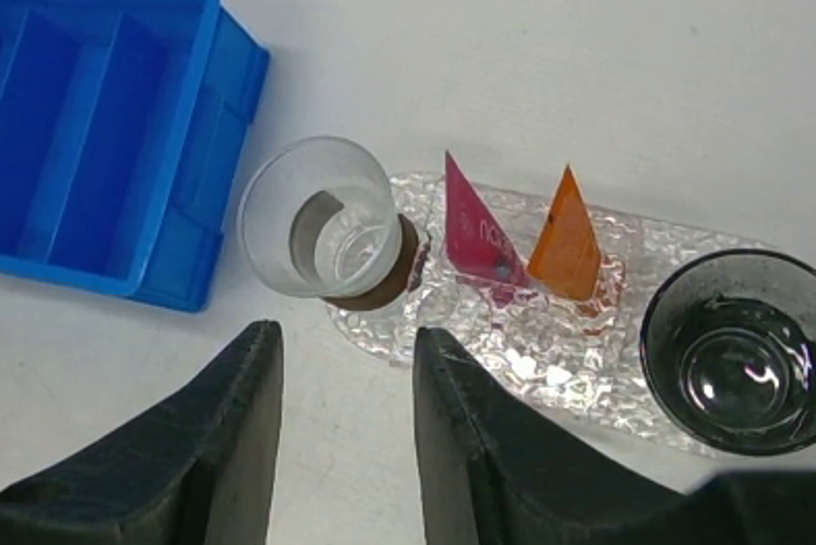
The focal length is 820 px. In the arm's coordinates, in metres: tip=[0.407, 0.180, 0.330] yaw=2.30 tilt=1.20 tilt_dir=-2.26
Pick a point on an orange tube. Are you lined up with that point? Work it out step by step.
Orange tube: pixel (568, 237)
Where the gripper would land if it went straight down: (557, 445)
Gap right in the image ≈ 0.025 m
Gap up in the image ≈ 0.076 m
Image right, in the arm's axes = (cos(yaw), sin(yaw)) = (cos(2.30), sin(2.30)) = (-0.666, 0.746)
Image up, in the arm's axes = (-sin(yaw), cos(yaw)) = (-0.746, -0.666)
Move = gap right * image right + gap up * image up = 0.025 * (-0.666, 0.746) + 0.076 * (-0.746, -0.666) = (-0.073, -0.032) m
Target = tip + move = (0.407, 0.180) + (-0.073, -0.032) = (0.334, 0.148) m
Distance to move = sqrt((-0.073)^2 + (-0.032)^2) = 0.080 m
Lined up (within 0.02 m)? 0.080 >= 0.02, so no
